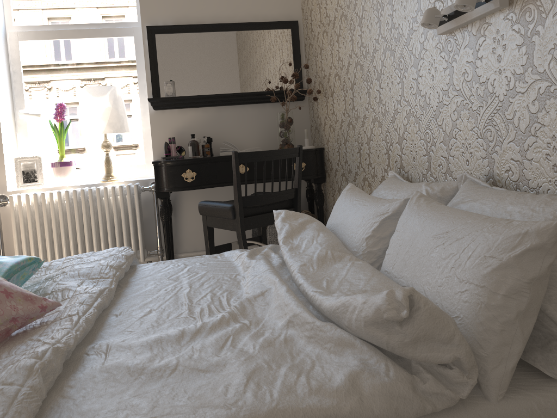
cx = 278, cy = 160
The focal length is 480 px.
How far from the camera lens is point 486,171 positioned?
54.9 inches

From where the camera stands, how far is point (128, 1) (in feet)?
11.6

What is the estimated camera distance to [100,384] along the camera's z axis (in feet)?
2.83

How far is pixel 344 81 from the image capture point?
2630 mm

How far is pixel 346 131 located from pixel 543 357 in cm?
185

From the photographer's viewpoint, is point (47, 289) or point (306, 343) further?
point (47, 289)

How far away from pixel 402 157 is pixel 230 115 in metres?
1.70

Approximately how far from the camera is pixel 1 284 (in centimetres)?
107

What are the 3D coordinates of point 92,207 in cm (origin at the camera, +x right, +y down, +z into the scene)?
(-120, 30, 310)

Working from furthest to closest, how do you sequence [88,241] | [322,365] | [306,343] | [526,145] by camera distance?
[88,241] → [526,145] → [306,343] → [322,365]

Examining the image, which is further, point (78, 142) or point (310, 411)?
point (78, 142)

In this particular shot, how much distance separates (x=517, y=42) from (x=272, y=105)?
2.32 meters

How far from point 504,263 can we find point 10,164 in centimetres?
327

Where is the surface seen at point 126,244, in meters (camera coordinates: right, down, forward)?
(-1.00, 0.55, 3.15)

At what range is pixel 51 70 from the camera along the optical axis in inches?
135

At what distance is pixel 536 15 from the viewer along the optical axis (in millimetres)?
1143

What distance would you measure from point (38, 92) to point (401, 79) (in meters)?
2.67

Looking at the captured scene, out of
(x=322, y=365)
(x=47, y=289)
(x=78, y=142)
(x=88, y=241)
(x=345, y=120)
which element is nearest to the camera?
(x=322, y=365)

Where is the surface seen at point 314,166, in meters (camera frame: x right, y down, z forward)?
(0.23, 0.04, 3.10)

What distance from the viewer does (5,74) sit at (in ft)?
10.8

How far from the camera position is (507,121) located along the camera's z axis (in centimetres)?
128

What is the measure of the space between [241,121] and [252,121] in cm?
7

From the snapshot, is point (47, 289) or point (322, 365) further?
point (47, 289)
